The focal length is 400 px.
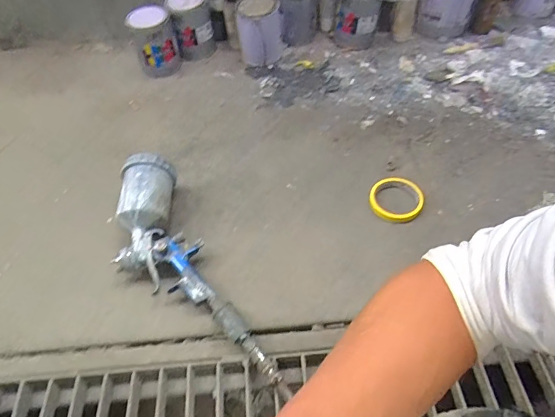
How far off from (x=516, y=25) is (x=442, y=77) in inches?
12.27

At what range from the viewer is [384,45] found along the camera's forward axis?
102.6 centimetres

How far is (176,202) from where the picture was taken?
30.81 inches

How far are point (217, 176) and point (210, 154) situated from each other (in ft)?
0.234

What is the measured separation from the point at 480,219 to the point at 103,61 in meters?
1.001

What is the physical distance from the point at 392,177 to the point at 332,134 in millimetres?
176

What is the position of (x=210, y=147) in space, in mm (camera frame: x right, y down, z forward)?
(-148, -134, 884)

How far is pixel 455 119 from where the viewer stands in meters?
0.858

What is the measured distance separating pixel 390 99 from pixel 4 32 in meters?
1.056

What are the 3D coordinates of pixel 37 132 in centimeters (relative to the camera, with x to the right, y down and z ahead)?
(-54.4, -17.3, 91.0)

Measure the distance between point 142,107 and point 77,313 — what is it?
1.642 ft

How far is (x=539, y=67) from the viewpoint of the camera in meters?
0.945

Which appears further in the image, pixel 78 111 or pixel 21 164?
pixel 78 111

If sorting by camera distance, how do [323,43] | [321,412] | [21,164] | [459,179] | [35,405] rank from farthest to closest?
[323,43] → [21,164] → [459,179] → [35,405] → [321,412]

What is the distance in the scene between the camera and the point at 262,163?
84.1cm

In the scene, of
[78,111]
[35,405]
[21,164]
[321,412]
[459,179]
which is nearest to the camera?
[321,412]

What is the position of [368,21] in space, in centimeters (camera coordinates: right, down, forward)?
(22.2, -45.5, 98.0)

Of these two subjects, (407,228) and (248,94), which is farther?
(248,94)

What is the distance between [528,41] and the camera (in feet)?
3.286

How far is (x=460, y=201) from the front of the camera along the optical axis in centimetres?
73.6

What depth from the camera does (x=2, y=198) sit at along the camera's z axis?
0.822 meters

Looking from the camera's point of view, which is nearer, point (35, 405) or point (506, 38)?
point (35, 405)

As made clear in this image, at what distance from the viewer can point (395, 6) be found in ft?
3.046
